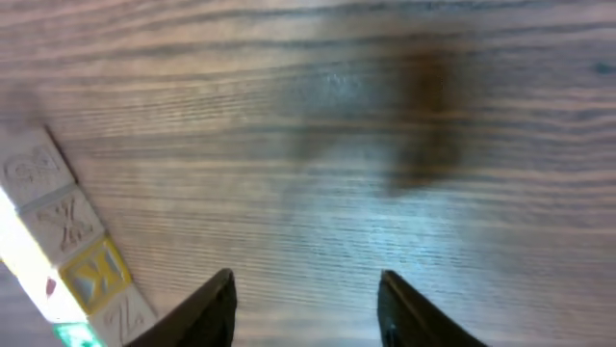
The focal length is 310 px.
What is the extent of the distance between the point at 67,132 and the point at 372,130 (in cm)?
14.0

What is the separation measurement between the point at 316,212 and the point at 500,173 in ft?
0.22

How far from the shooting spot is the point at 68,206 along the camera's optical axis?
0.490 feet

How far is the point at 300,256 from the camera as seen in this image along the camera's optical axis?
0.450ft

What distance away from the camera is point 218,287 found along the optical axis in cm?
7.9

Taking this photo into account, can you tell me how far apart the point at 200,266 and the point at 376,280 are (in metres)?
0.09

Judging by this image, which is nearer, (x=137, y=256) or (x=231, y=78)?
(x=231, y=78)

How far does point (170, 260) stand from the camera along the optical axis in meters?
0.16

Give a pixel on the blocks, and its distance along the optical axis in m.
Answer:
(66, 253), 0.145 m

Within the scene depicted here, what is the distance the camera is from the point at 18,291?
0.22m

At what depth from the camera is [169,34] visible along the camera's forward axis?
0.368ft

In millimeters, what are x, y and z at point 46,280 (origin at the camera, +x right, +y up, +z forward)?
(-121, -50, 144)

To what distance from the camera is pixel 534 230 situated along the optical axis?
0.11m

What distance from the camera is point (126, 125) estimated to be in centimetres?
13.4

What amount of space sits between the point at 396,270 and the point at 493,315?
0.04m

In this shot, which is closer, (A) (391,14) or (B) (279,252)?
(A) (391,14)

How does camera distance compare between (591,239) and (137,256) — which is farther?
(137,256)

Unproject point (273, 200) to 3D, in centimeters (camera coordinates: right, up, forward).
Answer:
(-1.3, -1.2, 12.9)
